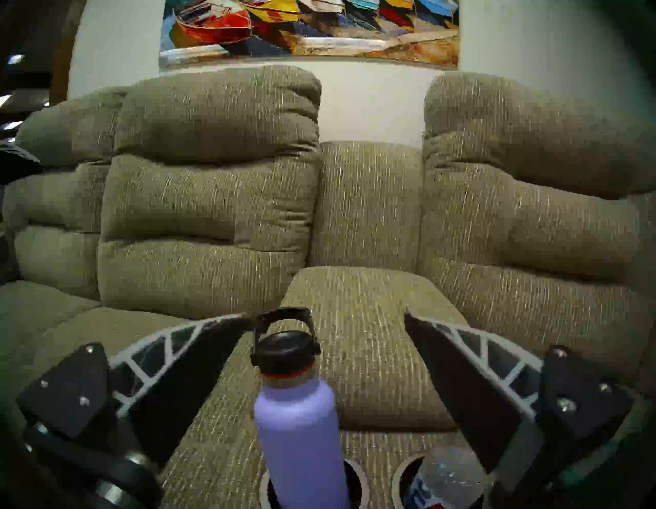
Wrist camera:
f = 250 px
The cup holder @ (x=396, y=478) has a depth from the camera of 22 centimetres.
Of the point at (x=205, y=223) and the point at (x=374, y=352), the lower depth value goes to the point at (x=374, y=352).
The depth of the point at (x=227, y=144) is 57 centimetres.
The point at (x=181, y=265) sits 57 centimetres from the camera.
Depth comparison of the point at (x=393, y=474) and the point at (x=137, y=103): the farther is the point at (x=137, y=103).
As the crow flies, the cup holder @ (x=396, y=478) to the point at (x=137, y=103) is 92 centimetres.
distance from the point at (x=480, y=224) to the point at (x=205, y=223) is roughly 63 centimetres
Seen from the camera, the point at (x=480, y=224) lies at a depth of 51 centimetres.
